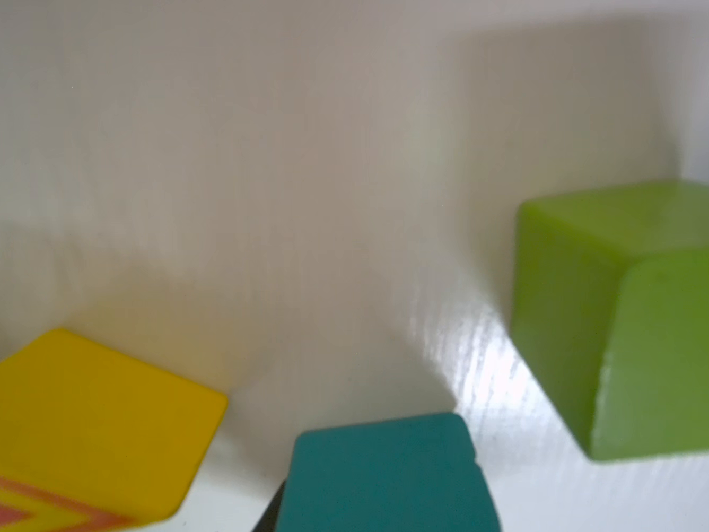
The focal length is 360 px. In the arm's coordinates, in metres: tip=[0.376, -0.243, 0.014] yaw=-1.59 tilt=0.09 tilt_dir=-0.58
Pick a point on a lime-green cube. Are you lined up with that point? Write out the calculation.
Lime-green cube: pixel (686, 321)
Where the gripper would land: (368, 492)
Error right in the image ≈ 0.037 m
Error up in the image ≈ 0.064 m
Image right, in the arm's axes = (cos(yaw), sin(yaw)) = (cos(-1.59), sin(-1.59)) = (-0.019, -1.000)
Image up, in the arm's axes = (-sin(yaw), cos(yaw)) = (1.000, -0.019)
Move = error right × image right + error up × image up = 0.037 × (-0.019, -1.000) + 0.064 × (1.000, -0.019) = (0.063, -0.038) m
New position = tip + move = (0.376, -0.243) + (0.063, -0.038) = (0.439, -0.281) m
Length of the move = √(0.063² + (-0.038)²) = 0.074 m
Lined up (within 0.02 m)? 0.074 ≥ 0.02, so no
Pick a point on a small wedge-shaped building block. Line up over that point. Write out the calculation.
Small wedge-shaped building block: pixel (384, 490)
Where the gripper would land: (368, 492)
Error right in the image ≈ 0.002 m
Error up in the image ≈ 0.023 m
Image right, in the arm's axes = (cos(yaw), sin(yaw)) = (cos(-1.59), sin(-1.59)) = (-0.019, -1.000)
Image up, in the arm's axes = (-sin(yaw), cos(yaw)) = (1.000, -0.019)
Move = error right × image right + error up × image up = 0.002 × (-0.019, -1.000) + 0.023 × (1.000, -0.019) = (0.023, -0.002) m
New position = tip + move = (0.376, -0.243) + (0.023, -0.002) = (0.399, -0.245) m
Length of the move = √(0.023² + (-0.002)²) = 0.023 m
Lined up before the move (within 0.02 m)? 0.023 ≥ 0.02, so no
